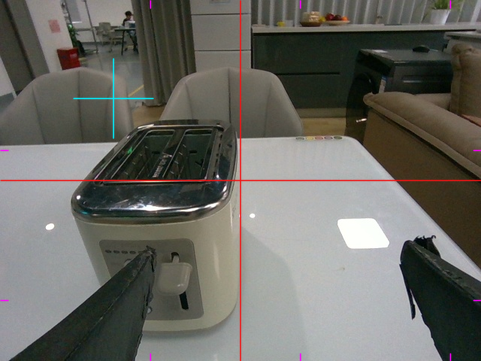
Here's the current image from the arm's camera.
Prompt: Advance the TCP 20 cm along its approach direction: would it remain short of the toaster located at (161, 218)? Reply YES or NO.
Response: NO

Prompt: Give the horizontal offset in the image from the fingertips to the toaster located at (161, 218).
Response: About 7.4 cm to the left.

